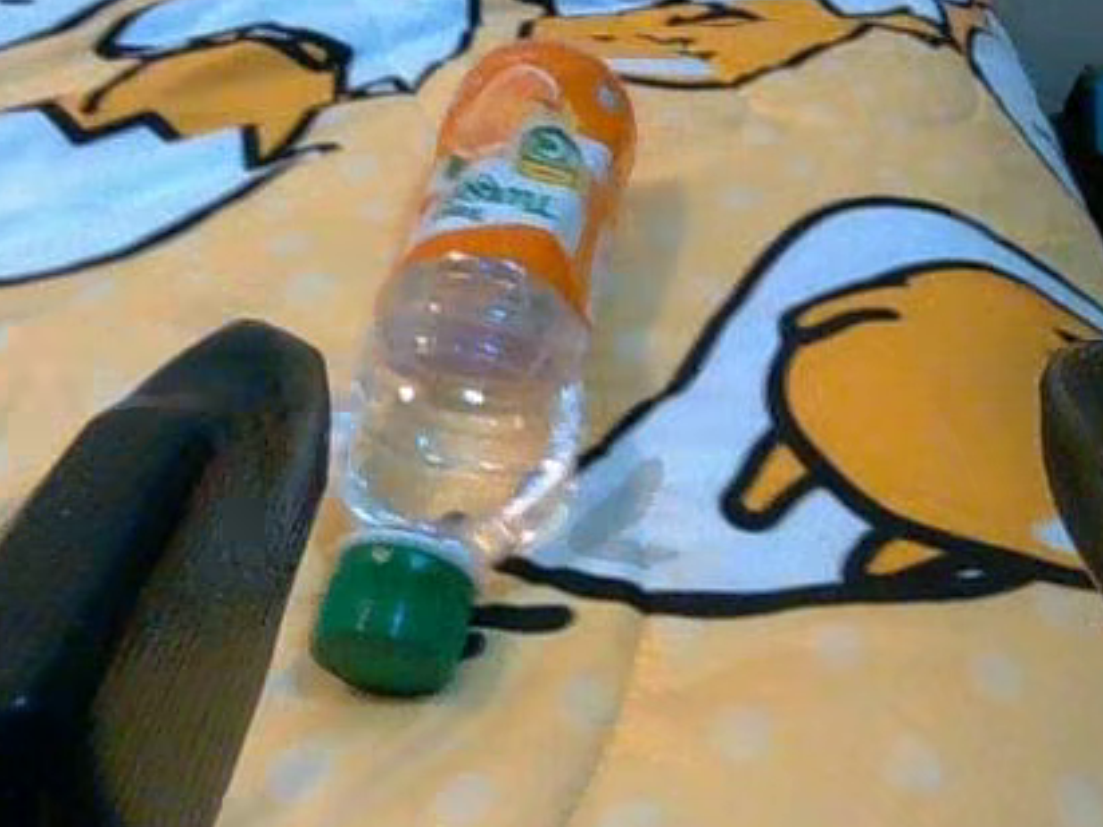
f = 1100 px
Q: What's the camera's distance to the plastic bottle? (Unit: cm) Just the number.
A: 24.7
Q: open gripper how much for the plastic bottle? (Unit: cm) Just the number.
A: 5.3
